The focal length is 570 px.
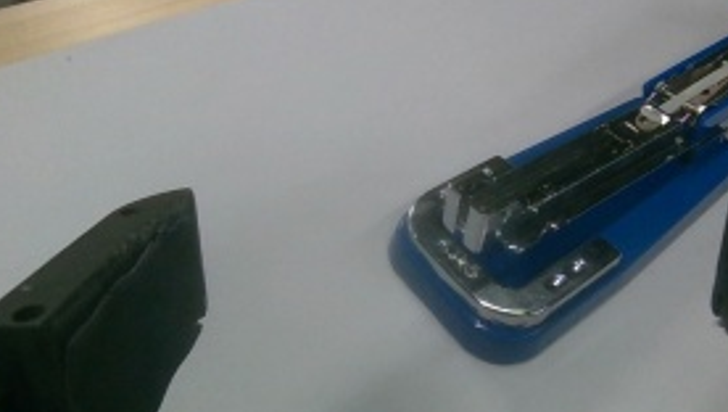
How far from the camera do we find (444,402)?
5.95 inches

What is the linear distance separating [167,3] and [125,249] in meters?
0.299

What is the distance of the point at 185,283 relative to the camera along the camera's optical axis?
0.289 ft

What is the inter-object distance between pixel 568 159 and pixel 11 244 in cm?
17.5

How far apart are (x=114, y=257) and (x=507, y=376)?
0.115m

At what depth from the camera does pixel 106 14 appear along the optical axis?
1.068ft

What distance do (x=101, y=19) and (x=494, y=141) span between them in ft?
0.767

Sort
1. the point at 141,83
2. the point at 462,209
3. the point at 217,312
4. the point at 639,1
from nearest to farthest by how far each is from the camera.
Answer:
the point at 462,209 → the point at 217,312 → the point at 141,83 → the point at 639,1

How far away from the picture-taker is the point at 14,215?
7.71 inches

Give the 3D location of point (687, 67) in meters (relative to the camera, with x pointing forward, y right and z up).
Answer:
(0.201, 0.119, 0.051)

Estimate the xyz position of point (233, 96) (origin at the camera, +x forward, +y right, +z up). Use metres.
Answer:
(0.240, -0.054, 0.046)

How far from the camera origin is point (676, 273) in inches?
7.02

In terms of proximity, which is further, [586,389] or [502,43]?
[502,43]

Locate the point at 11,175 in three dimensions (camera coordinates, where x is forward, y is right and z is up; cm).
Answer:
(20.8, -12.3, 1.1)

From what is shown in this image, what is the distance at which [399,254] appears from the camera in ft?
0.576

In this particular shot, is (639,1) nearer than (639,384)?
No

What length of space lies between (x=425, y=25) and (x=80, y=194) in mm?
173

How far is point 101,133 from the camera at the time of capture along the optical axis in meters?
0.224

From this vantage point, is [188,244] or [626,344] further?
[626,344]

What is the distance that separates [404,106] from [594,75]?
92mm

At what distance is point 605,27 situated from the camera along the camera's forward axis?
0.922ft

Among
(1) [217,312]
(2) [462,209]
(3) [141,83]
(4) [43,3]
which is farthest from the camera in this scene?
(4) [43,3]

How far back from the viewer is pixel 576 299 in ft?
0.525
